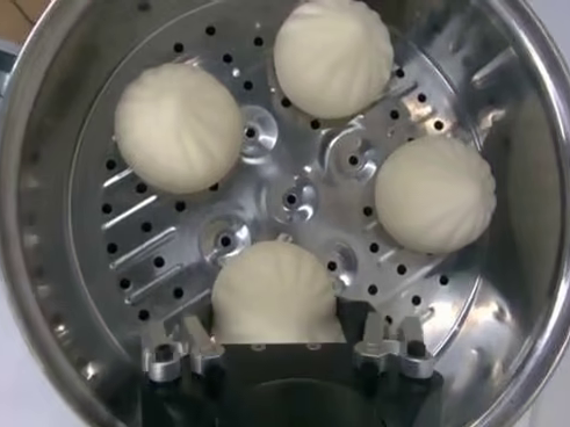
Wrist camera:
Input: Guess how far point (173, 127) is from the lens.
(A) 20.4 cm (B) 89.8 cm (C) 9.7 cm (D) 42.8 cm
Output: A
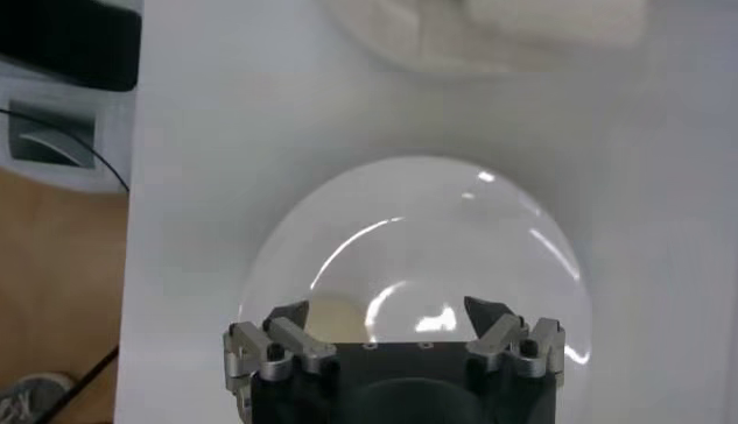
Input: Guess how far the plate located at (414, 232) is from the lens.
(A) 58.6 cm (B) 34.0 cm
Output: B
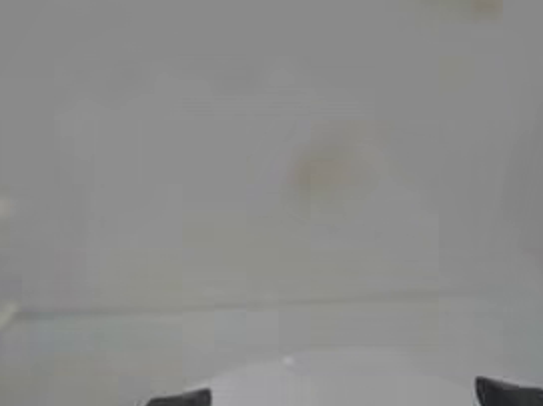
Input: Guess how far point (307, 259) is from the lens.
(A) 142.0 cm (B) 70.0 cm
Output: B
